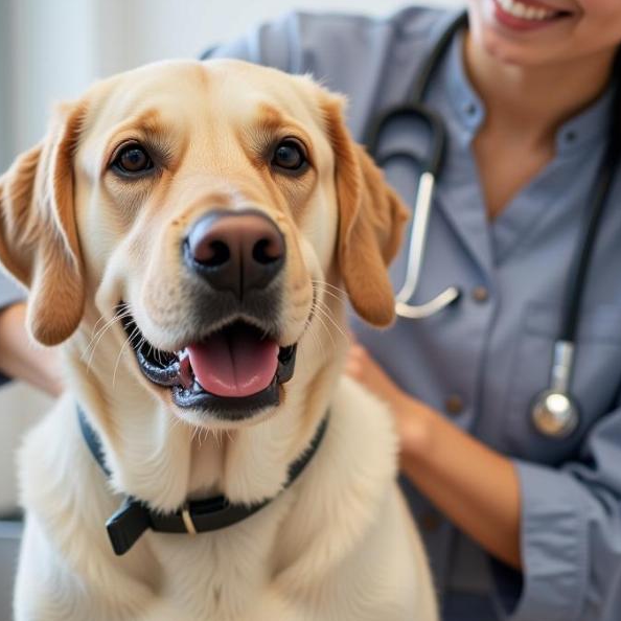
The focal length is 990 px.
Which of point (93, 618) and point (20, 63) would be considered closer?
point (93, 618)

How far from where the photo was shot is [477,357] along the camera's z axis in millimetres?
1594

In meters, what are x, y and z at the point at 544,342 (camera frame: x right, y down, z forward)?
(0.38, 0.05, 1.59)

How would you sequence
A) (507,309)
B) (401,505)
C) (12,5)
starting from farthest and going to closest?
1. (12,5)
2. (507,309)
3. (401,505)

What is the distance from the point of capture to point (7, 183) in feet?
3.84

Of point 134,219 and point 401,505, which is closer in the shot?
point 134,219

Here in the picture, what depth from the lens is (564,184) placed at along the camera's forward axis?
5.36ft

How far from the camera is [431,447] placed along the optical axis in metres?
1.43

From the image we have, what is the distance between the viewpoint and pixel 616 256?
5.29 ft

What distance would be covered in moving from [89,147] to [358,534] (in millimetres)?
538

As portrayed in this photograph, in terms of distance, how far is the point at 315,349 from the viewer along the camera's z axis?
1.13 metres

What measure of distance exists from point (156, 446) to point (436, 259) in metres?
0.70

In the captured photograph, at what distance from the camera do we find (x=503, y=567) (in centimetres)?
157

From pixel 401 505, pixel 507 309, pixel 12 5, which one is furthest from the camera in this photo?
pixel 12 5

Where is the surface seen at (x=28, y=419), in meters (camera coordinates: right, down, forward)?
(-0.88, 0.34, 3.14)

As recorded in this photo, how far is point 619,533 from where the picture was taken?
1.48 metres

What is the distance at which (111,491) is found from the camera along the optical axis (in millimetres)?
1144

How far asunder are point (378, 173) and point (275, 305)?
40 centimetres

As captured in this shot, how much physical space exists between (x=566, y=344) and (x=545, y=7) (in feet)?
1.70

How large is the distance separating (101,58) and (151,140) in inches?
81.8

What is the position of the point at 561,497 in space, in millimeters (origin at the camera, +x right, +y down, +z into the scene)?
(373, 276, 1475)

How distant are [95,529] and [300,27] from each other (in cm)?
97

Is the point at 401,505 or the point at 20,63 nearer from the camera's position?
the point at 401,505
